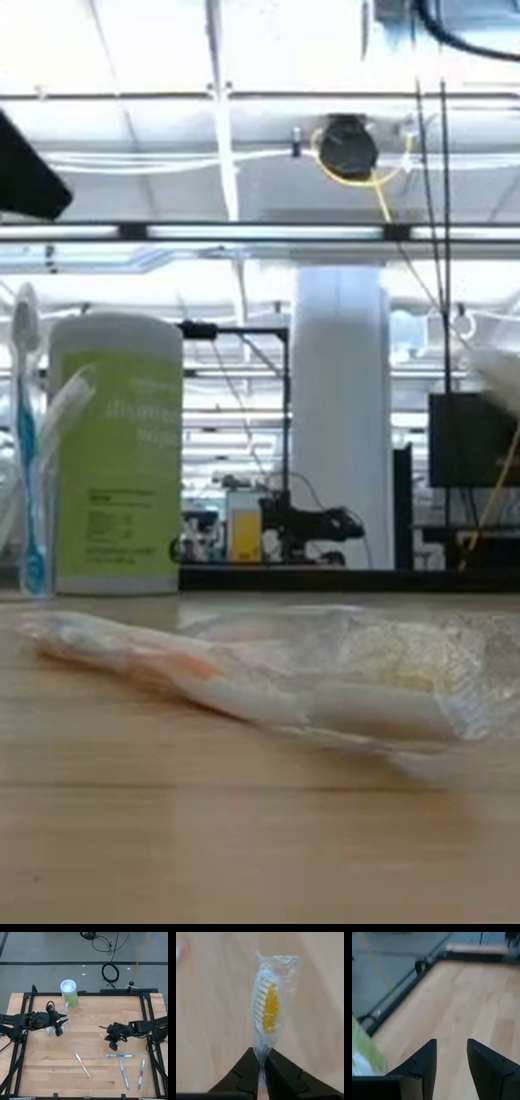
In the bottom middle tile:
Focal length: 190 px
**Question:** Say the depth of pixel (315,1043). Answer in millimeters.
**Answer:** 184mm

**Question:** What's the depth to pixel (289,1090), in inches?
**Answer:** 2.5in

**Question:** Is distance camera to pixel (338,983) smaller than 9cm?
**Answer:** No

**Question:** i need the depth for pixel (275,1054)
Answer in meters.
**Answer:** 0.094m

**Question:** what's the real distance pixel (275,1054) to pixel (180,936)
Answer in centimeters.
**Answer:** 25.5cm

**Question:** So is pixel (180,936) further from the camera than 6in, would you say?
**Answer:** Yes

